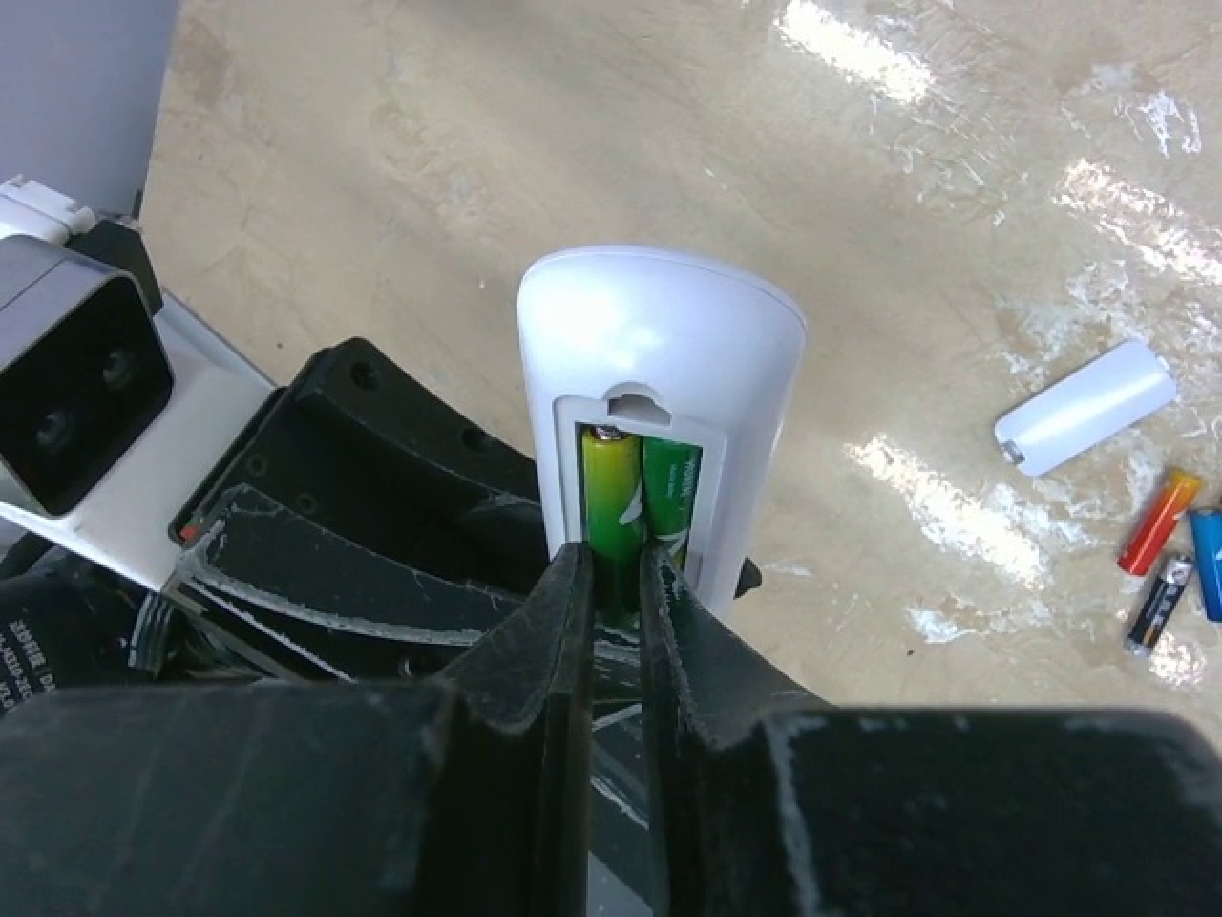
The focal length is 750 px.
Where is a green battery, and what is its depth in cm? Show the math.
Location: (613, 482)
Edge pixels: (585, 520), (644, 518)
Apparent size = √((644 - 585)² + (520 - 518)²) = 59 px
Actual size ≈ 1.1 cm
Depth = focal length × actual size / apparent size = 750 × 1.1 / 59 = 14.0 cm
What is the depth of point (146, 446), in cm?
16.9
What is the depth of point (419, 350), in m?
0.427
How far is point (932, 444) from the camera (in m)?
0.317
